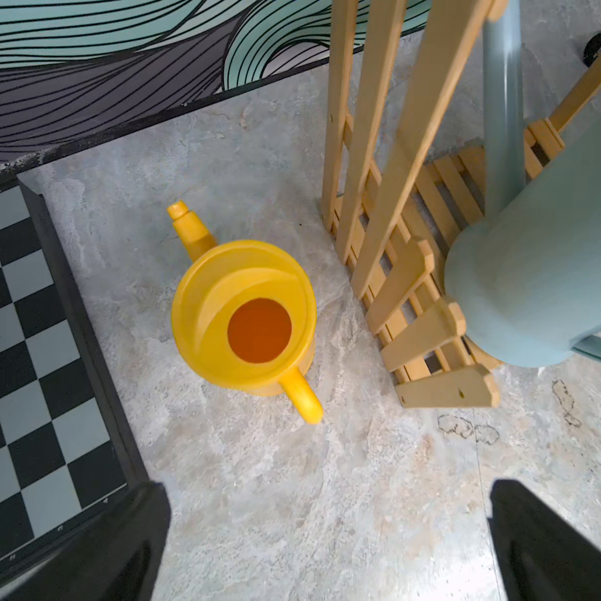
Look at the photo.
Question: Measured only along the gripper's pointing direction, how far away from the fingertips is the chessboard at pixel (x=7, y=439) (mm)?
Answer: 133 mm

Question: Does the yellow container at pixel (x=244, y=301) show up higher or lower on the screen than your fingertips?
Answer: Higher

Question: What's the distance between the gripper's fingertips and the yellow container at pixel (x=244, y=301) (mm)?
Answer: 149 mm

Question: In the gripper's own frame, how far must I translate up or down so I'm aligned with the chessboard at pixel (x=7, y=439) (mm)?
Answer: 122 mm down

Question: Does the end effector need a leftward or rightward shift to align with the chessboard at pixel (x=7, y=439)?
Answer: Left

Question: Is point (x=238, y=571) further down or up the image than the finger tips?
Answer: Down

